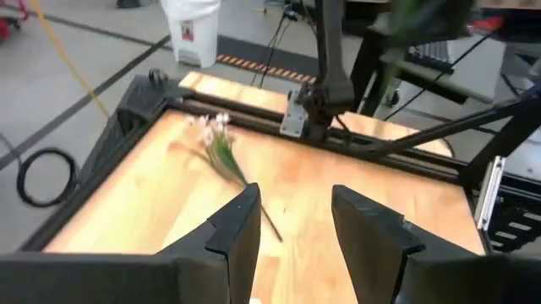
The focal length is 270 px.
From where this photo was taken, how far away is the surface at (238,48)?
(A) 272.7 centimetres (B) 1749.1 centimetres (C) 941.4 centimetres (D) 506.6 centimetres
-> A
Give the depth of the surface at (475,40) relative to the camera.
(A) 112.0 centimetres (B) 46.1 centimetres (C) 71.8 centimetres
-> A
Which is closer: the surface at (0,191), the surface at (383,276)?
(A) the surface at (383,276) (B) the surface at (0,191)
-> A
